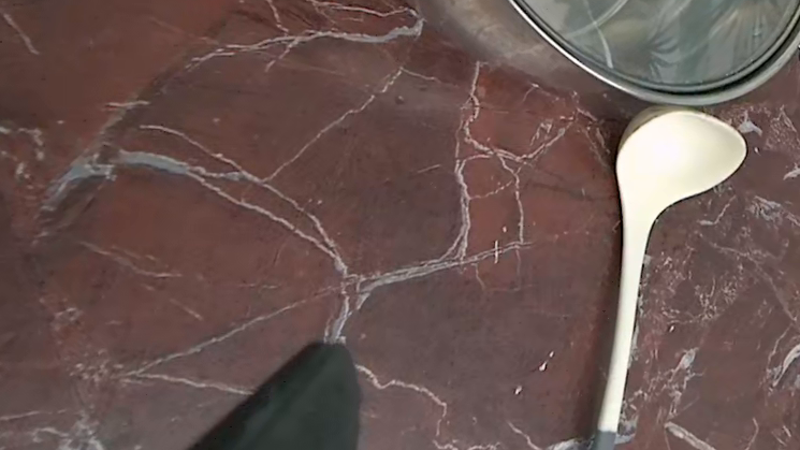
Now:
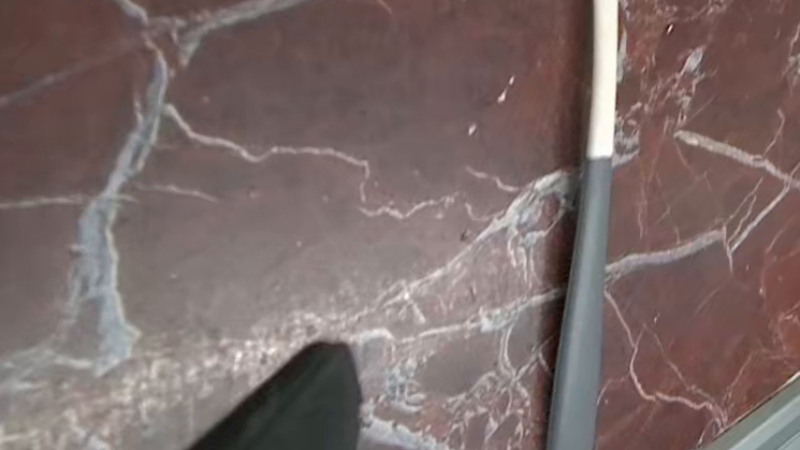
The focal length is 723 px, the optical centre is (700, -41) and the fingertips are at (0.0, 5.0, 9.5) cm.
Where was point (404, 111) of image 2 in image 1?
[477, 366]
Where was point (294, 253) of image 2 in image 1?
out of view
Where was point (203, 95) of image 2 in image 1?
[363, 332]
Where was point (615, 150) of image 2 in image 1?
[618, 429]
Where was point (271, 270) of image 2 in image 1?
out of view
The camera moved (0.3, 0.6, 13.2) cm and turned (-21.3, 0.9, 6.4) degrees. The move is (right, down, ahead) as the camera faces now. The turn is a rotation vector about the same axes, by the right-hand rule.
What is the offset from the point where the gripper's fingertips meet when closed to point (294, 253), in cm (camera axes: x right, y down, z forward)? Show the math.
Match in image 1: out of view, so can't triangulate
Depth ~ 21.6 cm
Right of the camera ~ -12.2 cm
Down from the camera ~ 8.3 cm
Offset = (right, down, depth) - fingertips = (-12.2, 8.3, 21.6) - (0.0, 5.0, 9.5) = (-12.2, 3.3, 12.1) cm
If I closed now, would that point be between the fingertips? no
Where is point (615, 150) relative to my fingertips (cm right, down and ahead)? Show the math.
Match in image 1: (618, 429)
Lens distortion: small, but non-square pixels can throw off triangulation
Depth ~ 30.7 cm
Right of the camera ~ -3.6 cm
Down from the camera ~ 7.6 cm
Offset = (right, down, depth) - fingertips = (-3.6, 7.6, 30.7) - (0.0, 5.0, 9.5) = (-3.6, 2.6, 21.2) cm
If I closed now, would that point be between the fingertips? no
